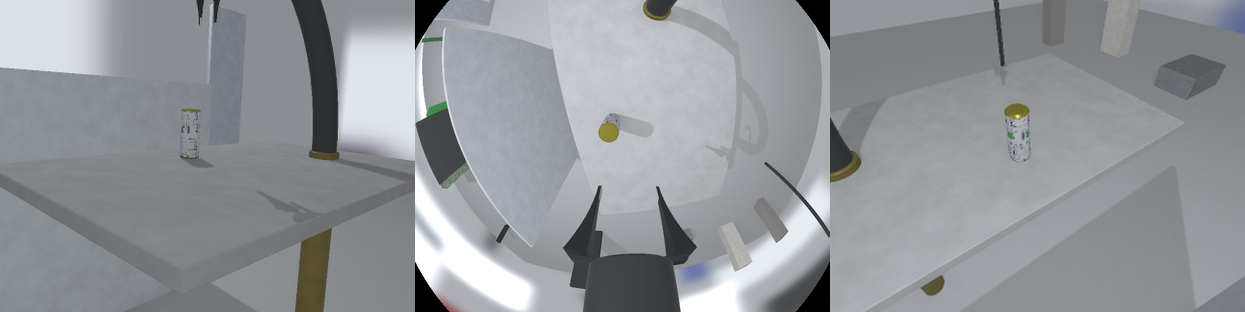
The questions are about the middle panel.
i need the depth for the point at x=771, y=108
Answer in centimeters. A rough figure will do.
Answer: 105 cm
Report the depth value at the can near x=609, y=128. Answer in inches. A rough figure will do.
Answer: 14 in
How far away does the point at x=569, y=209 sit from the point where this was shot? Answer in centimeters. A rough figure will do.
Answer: 179 cm
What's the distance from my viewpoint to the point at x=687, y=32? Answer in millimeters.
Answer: 322 mm
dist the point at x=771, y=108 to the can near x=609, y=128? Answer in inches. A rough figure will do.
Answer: 83 in
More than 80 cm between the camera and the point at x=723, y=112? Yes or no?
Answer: No
